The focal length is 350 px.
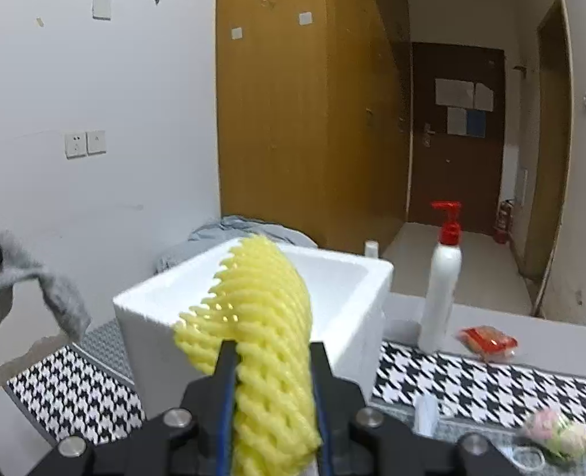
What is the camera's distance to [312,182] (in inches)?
61.75

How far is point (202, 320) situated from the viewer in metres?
0.138

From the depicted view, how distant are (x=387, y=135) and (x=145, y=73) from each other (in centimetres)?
189.2

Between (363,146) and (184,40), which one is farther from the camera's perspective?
(363,146)

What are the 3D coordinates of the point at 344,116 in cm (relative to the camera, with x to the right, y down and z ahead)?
(25.5, -59.3, 164.3)

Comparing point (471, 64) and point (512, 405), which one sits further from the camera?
point (471, 64)

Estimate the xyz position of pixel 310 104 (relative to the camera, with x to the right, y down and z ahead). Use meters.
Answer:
(0.081, -0.585, 1.463)

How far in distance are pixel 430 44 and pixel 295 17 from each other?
2650 mm

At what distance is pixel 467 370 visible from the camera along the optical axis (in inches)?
15.52

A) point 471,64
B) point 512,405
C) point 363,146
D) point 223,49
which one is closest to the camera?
point 512,405

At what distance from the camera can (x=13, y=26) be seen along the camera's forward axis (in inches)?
26.92

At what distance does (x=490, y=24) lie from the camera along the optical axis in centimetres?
283.4

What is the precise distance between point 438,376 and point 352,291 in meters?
0.189

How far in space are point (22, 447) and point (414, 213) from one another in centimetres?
402.9

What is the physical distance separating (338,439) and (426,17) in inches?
166.21

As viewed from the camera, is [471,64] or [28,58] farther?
[471,64]

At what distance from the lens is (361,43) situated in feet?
5.803

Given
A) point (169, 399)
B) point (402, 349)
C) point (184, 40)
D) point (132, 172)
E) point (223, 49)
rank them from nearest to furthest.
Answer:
1. point (169, 399)
2. point (402, 349)
3. point (132, 172)
4. point (184, 40)
5. point (223, 49)

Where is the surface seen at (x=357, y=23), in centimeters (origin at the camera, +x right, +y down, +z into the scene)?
(37.3, -119.8, 167.6)

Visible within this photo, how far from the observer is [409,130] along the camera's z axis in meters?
3.586

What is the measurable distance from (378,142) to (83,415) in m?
2.339

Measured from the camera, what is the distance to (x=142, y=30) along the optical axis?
1158mm

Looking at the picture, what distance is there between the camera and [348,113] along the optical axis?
1.687 metres
